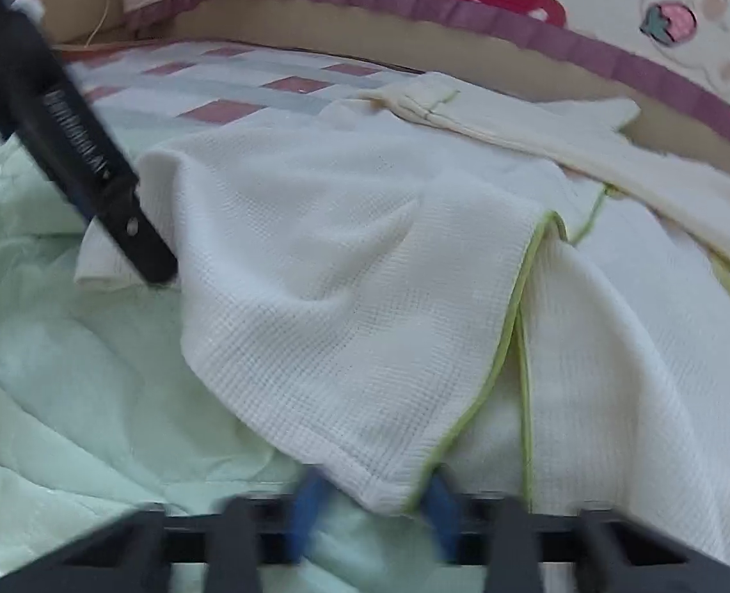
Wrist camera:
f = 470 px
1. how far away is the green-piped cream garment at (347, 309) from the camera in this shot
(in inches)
7 in
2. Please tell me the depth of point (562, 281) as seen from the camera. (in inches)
6 in
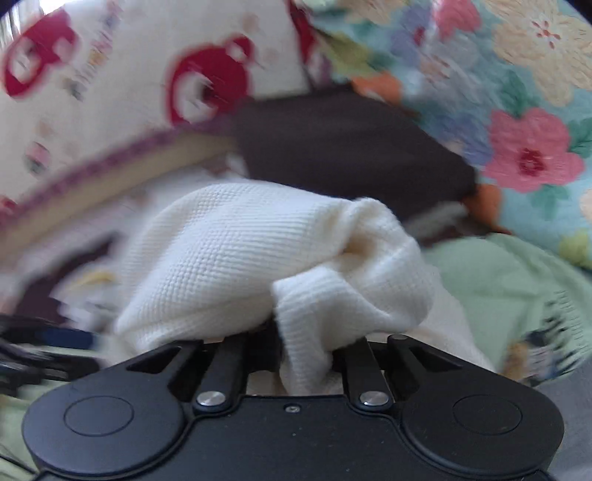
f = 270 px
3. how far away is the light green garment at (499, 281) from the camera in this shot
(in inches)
8 in
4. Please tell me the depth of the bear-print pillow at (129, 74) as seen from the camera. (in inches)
16 in
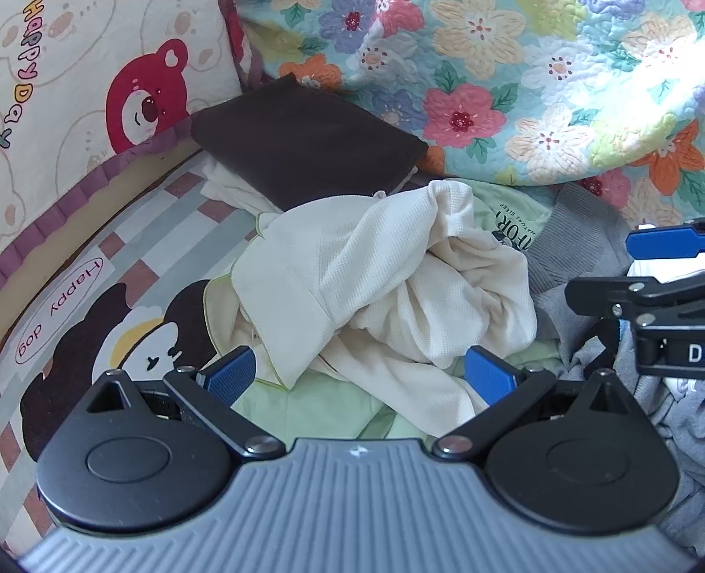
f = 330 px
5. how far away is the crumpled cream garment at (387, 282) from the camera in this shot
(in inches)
12 in
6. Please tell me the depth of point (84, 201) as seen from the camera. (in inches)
18 in
